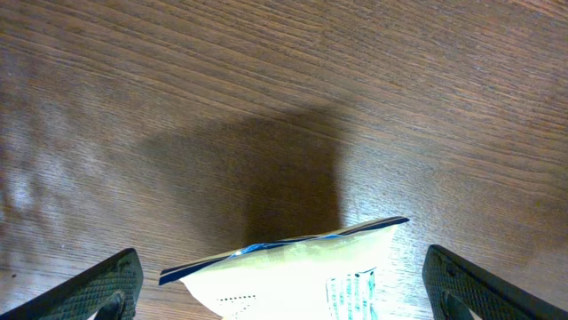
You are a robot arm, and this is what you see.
**please estimate depth for pixel (268, 257)
(Unit: mm) Roughly is fine.**
Pixel (268, 257) sits 160mm from the camera.

**between pixel (95, 20) and pixel (27, 262) which is further from camera**
Of the pair pixel (95, 20) and pixel (27, 262), the one farther out is pixel (27, 262).

**What's the range from the camera to pixel (414, 85) (mm)? Roughly is fine.**
The camera is separated from pixel (414, 85) by 182mm.

**Need depth of pixel (46, 61) from the camera. (Unit: mm) Roughly is fine.**
The distance from the camera to pixel (46, 61) is 165mm.

**Depth of pixel (180, 84) from the viewer (mm)? Roughly is fine.**
The estimated depth of pixel (180, 84) from the camera is 174mm.

**Estimate the distance from the camera to pixel (378, 147). (Unit: mm) Roughly is fine.**
Measured from the camera, pixel (378, 147) is 196mm away.

